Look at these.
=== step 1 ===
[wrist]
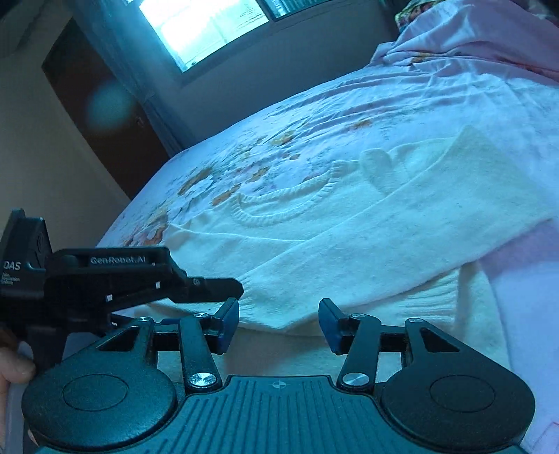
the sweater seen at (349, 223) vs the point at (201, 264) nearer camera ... The sweater seen at (349, 223)
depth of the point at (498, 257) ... 14 centimetres
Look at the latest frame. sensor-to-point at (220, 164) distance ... 65 centimetres
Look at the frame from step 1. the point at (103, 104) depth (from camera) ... 174 centimetres
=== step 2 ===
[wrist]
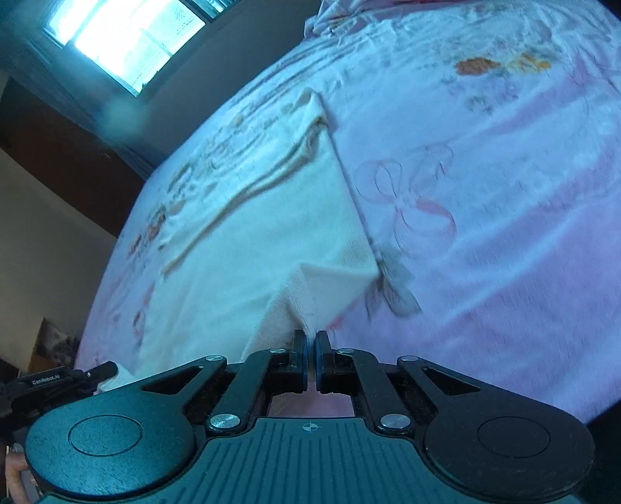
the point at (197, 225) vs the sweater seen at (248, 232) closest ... The sweater seen at (248, 232)
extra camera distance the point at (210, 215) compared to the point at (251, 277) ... 14 centimetres
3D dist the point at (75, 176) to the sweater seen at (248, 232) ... 273 centimetres
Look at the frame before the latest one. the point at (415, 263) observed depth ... 17 centimetres
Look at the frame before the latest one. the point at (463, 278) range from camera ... 14 centimetres
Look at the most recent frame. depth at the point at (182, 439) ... 5 centimetres
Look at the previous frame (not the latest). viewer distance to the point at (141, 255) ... 13 centimetres
